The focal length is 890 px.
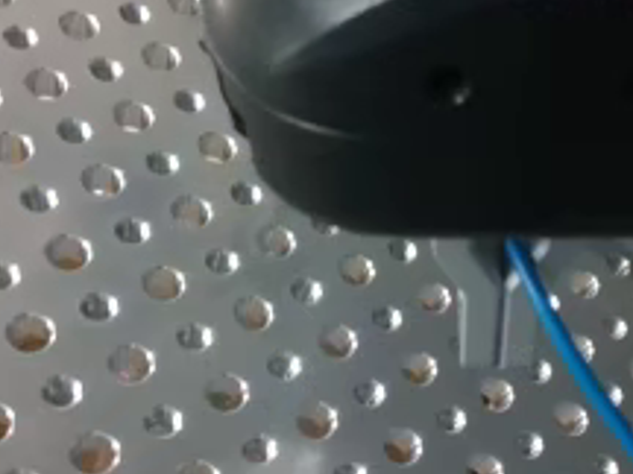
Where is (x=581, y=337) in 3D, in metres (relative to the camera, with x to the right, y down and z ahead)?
(0.068, 0.026, 0.221)

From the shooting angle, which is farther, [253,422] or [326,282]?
[326,282]

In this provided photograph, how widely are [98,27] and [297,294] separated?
84 millimetres

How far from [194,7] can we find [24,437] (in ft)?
0.40

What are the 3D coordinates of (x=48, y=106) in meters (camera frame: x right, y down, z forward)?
(-0.060, -0.029, 0.217)

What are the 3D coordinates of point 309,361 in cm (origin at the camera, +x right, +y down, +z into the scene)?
(-0.2, 2.8, 20.0)

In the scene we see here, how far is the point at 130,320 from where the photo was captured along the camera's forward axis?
19.5 centimetres

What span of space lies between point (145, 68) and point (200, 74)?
13 mm

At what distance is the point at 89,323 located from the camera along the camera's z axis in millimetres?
192

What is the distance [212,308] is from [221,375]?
0.02 m

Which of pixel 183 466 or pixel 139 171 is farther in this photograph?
pixel 139 171

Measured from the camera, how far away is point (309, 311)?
0.677 ft

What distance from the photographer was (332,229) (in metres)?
0.22

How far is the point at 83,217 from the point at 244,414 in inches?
2.21

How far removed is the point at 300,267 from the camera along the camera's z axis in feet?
0.69

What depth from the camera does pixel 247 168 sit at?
22.2cm

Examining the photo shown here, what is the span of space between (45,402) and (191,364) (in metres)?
0.03

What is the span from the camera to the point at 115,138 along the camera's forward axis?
217 mm

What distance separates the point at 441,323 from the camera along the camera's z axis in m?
0.21

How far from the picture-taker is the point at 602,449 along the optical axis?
0.21 m

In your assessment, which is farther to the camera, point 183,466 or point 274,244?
point 274,244
